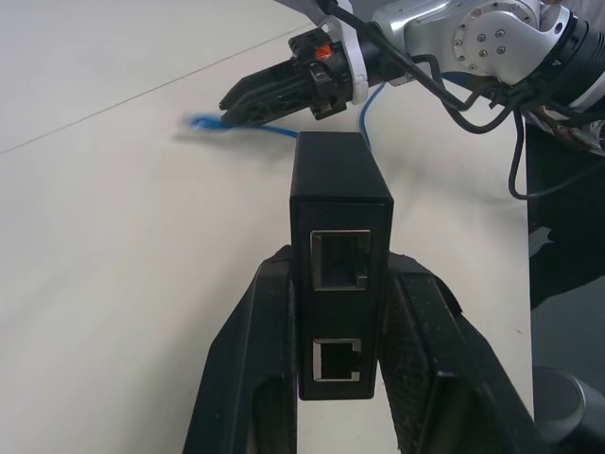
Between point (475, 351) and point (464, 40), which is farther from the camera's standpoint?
point (464, 40)

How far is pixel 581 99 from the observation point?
0.269 metres

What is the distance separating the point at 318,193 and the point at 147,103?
0.975ft

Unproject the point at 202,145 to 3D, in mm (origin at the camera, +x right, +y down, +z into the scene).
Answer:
(-80, -67, 299)

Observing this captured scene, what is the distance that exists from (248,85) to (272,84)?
0.020 meters

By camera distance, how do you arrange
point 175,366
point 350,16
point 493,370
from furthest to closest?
1. point 350,16
2. point 175,366
3. point 493,370

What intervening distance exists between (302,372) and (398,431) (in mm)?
24

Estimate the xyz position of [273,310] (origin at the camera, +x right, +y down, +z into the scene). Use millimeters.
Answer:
(-5, 15, 69)

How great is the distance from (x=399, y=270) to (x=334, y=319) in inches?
0.68

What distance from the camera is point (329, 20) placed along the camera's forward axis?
26.7cm

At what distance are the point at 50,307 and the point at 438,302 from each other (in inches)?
7.52

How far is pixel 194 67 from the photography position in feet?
1.252

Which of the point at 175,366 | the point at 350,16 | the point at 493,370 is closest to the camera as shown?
the point at 493,370

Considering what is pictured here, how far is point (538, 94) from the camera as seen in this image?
0.272 metres

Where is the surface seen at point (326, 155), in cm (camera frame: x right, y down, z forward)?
(0.6, -1.9, 9.5)

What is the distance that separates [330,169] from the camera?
0.086 meters

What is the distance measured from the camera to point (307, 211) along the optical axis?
0.073 meters

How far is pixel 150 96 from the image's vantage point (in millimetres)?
327

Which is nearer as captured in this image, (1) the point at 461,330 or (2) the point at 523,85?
(1) the point at 461,330

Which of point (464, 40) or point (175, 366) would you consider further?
point (464, 40)

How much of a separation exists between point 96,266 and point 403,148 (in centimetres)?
30.1

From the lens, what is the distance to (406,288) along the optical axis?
0.073 meters

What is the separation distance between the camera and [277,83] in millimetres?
276
